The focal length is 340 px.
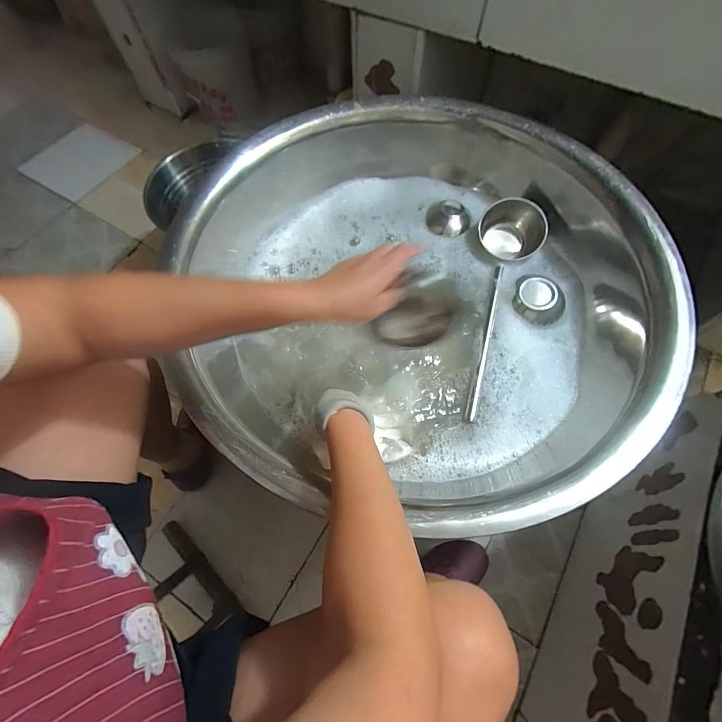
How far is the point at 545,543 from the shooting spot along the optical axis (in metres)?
0.67

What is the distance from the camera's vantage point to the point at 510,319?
598mm

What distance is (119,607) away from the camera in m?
0.21

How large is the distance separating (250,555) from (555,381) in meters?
0.68

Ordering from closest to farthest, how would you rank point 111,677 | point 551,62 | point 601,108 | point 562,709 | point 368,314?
point 111,677
point 368,314
point 562,709
point 551,62
point 601,108

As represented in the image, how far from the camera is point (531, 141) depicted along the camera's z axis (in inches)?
23.90

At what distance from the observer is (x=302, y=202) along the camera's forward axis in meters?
0.70

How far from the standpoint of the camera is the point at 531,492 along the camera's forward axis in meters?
0.38

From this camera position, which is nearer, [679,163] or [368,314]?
[368,314]

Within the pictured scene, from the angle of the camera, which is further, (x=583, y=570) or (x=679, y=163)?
(x=679, y=163)

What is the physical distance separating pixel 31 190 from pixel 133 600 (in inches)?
52.26

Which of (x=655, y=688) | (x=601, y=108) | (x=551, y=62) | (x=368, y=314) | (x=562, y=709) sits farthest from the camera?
(x=601, y=108)

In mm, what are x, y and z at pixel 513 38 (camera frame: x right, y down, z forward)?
(261, -552, 583)

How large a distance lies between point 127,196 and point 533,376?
49.14 inches

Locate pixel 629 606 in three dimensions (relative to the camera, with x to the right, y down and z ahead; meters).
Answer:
(0.388, 0.356, 0.492)

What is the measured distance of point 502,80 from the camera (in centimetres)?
73.1

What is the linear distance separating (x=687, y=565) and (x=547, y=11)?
0.83 m

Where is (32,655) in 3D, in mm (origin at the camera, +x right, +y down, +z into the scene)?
(-159, 143, 164)

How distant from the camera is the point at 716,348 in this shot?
787 millimetres

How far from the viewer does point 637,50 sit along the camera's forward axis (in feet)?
1.71

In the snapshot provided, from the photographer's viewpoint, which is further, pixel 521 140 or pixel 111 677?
pixel 521 140

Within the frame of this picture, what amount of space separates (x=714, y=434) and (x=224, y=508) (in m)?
0.88

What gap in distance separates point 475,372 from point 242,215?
1.681 feet
